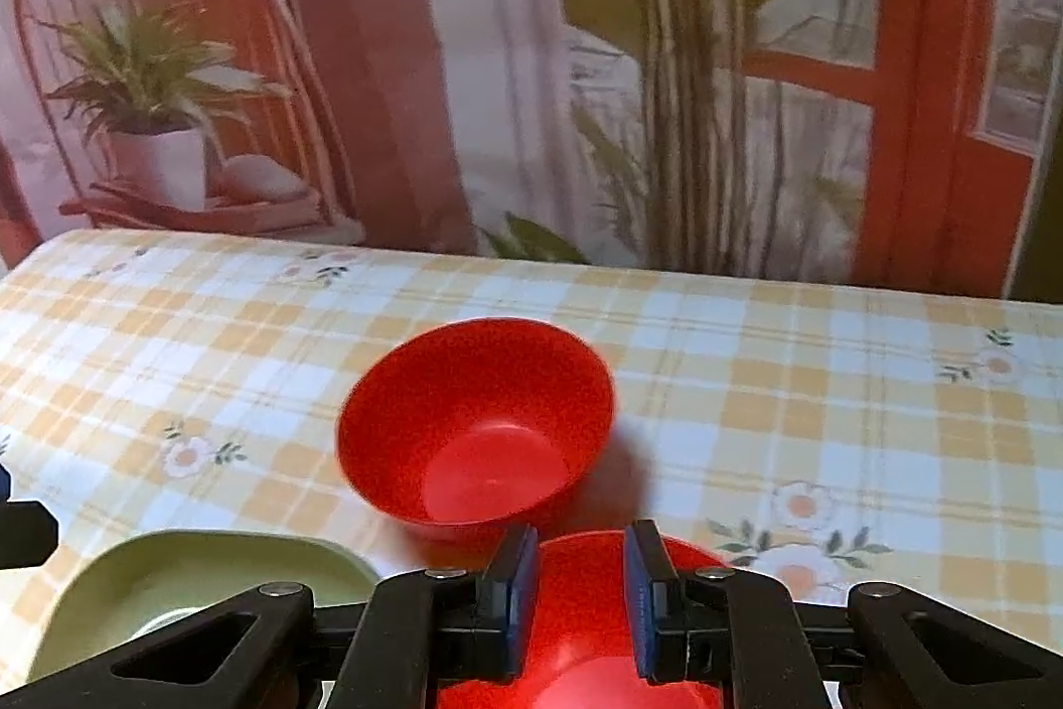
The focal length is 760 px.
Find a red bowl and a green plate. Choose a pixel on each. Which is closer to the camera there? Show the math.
Red bowl: at (477, 428), depth: about 34.9 cm
Green plate: at (159, 578), depth: about 27.5 cm
Compare the depths: 27.5 < 34.9
Closer to the camera: green plate
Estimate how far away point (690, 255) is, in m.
0.511
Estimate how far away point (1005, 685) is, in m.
0.061
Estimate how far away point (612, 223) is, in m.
0.517
